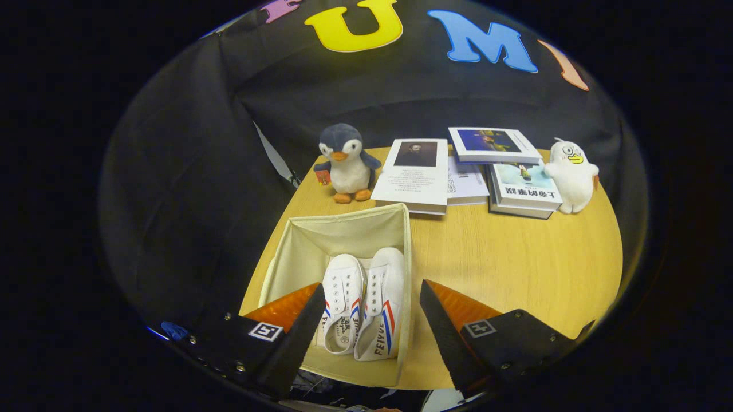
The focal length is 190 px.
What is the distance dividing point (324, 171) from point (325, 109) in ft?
1.322

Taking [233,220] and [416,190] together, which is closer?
[416,190]

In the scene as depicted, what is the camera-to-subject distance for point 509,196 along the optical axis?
1.042ft

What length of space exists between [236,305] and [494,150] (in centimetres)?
128.1

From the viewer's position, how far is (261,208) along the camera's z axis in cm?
87.0

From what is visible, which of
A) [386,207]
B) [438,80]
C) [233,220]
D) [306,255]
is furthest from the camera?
[233,220]

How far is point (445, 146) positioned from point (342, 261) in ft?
1.469

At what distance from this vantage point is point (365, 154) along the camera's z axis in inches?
17.97

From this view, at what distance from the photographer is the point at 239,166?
0.706 metres

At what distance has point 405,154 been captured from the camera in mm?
503

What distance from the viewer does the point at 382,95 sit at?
0.566 meters

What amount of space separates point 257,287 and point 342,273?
0.338 m

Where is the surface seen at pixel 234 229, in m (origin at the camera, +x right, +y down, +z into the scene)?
(-0.661, 0.087, 0.724)

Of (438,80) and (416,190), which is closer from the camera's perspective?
(416,190)

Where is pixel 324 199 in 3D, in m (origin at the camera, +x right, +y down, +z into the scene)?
(-0.155, -0.052, 0.589)

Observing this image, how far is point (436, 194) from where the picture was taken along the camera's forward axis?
377 millimetres

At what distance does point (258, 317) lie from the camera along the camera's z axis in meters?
0.080
